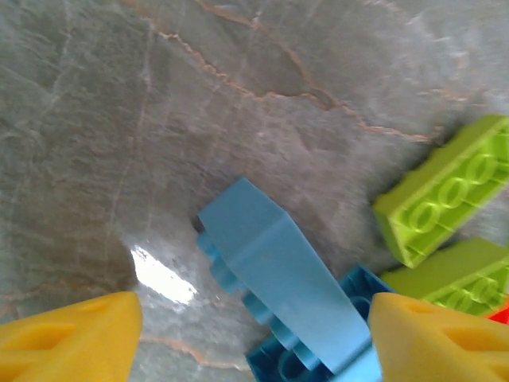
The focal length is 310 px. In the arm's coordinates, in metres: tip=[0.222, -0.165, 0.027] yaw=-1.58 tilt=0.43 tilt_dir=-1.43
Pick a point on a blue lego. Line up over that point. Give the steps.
Blue lego: pixel (279, 271)
Going straight down, the gripper lands at: (254, 307)
Gap right in the image ≈ 0.003 m
Gap up in the image ≈ 0.019 m
Image right, in the arm's axes = (cos(yaw), sin(yaw)) = (cos(-1.58), sin(-1.58)) = (-0.009, -1.000)
Image up, in the arm's axes = (-sin(yaw), cos(yaw)) = (1.000, -0.009)
Move = gap right * image right + gap up * image up = 0.003 * (-0.009, -1.000) + 0.019 * (1.000, -0.009) = (0.019, -0.003) m
Target = tip + move = (0.222, -0.165) + (0.019, -0.003) = (0.241, -0.168) m
Length of the move = sqrt(0.019^2 + (-0.003)^2) = 0.019 m
Lined up to begin with (within 0.02 m)? 0.019 < 0.02, so yes
